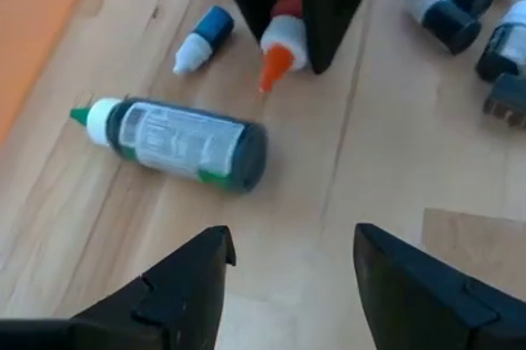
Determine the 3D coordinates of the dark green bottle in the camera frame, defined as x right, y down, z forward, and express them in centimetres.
(-3.3, -1.4, 19.1)
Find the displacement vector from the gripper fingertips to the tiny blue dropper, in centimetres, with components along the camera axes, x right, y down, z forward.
(-4.0, -9.9, 13.5)
